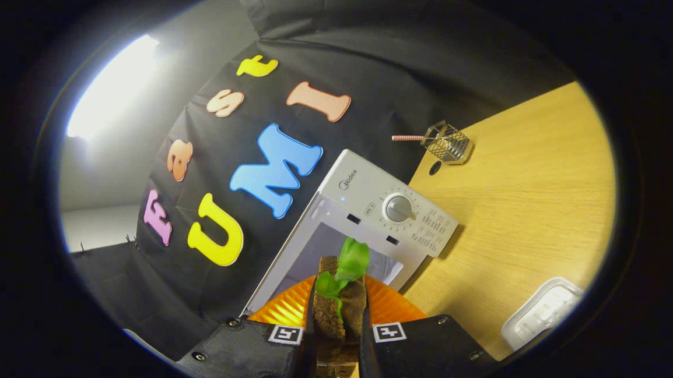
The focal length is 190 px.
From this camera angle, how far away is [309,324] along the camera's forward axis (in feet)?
0.23

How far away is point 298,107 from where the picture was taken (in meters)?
0.73

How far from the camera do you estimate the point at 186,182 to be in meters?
0.73

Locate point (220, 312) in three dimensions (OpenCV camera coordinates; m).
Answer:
(-0.612, 0.720, 0.646)

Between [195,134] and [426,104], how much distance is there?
108.4 centimetres

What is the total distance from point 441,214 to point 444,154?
21.8 centimetres

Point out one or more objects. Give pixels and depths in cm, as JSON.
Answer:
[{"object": "microwave", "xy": [368, 217], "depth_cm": 26.3}, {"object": "sandwich", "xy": [339, 310], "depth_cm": 8.5}]

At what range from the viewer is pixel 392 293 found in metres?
0.10

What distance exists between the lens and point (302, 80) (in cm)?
73.0

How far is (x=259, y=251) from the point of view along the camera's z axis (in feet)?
2.31

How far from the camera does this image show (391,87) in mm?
642

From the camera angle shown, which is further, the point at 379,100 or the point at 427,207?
the point at 379,100

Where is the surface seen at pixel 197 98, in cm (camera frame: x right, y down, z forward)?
(-81.1, -63.7, 77.4)

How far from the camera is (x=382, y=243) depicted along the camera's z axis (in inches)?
11.44

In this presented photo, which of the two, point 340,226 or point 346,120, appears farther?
point 346,120

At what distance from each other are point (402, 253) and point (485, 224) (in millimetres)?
150

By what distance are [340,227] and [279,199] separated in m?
0.49

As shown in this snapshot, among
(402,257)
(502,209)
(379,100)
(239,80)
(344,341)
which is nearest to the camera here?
(344,341)
